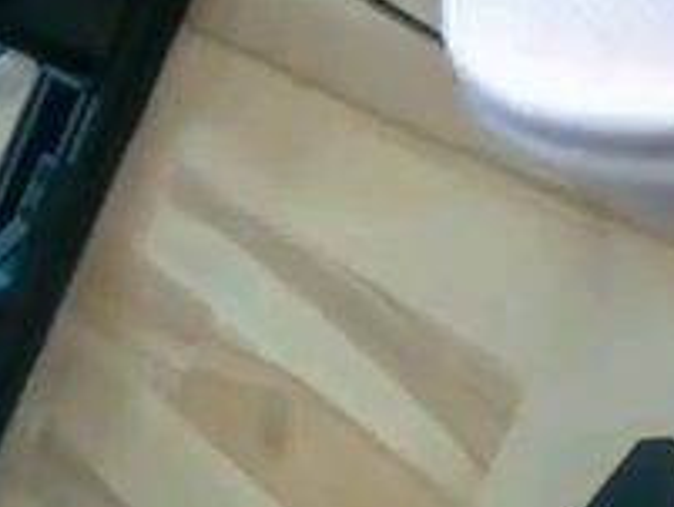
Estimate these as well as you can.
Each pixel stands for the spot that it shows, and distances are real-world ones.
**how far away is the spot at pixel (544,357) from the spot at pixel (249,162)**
7.3 in

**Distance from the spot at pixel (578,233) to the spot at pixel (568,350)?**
1.4 in

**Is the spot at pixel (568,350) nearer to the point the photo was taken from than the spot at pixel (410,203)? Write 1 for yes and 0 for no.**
1

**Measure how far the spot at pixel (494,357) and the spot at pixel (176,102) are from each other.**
9.3 in

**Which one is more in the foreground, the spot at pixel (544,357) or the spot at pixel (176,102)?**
the spot at pixel (544,357)

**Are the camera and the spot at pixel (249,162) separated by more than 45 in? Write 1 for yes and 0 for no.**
0

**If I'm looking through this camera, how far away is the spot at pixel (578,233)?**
12.9 in

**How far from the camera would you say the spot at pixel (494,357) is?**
13.4 in

